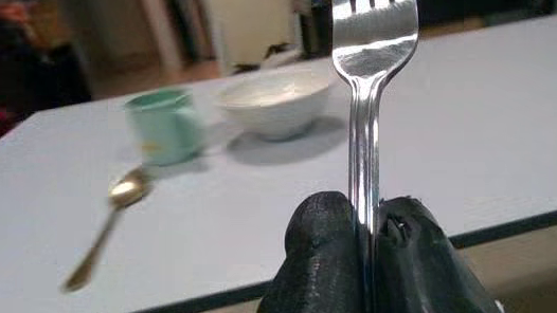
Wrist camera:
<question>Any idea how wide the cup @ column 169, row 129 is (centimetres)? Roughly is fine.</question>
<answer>Maybe 7 centimetres.</answer>
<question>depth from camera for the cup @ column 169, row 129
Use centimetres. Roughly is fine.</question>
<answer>Somewhere near 51 centimetres.</answer>
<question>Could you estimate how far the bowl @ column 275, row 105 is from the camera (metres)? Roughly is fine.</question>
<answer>Estimated at 0.49 metres.</answer>
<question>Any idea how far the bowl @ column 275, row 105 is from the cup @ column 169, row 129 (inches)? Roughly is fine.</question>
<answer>Roughly 5 inches in a straight line.</answer>
